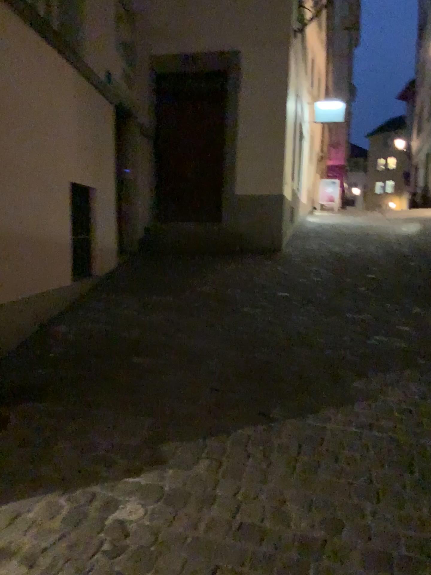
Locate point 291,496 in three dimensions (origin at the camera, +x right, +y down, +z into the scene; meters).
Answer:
(0.30, 0.85, 1.87)

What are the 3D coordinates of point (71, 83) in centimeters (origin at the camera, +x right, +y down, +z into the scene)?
(-138, -192, 459)

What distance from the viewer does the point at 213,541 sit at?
1.66 meters

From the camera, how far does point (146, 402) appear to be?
2.60 m

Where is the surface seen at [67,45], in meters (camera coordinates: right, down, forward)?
(-1.34, -2.15, 4.32)

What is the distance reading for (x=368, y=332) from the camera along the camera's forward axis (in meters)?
3.67

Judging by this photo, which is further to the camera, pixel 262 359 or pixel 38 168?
pixel 38 168

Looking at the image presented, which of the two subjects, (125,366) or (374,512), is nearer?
(374,512)

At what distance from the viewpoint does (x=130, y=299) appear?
4492 millimetres

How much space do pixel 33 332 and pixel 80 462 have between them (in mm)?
1783

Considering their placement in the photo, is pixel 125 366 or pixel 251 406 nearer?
pixel 251 406

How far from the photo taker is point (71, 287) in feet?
15.6

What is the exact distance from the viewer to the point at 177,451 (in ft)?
7.05

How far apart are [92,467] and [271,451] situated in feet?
2.61

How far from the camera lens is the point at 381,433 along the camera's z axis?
2297mm

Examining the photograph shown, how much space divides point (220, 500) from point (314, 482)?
1.31ft

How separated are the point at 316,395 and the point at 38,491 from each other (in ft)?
4.98

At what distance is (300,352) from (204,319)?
3.24 ft

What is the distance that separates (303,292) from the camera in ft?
15.7

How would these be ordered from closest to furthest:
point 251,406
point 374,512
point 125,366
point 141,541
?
point 141,541 < point 374,512 < point 251,406 < point 125,366

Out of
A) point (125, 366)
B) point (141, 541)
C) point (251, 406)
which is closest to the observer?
point (141, 541)

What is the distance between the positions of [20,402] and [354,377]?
1946mm

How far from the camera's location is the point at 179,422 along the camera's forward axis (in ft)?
7.86
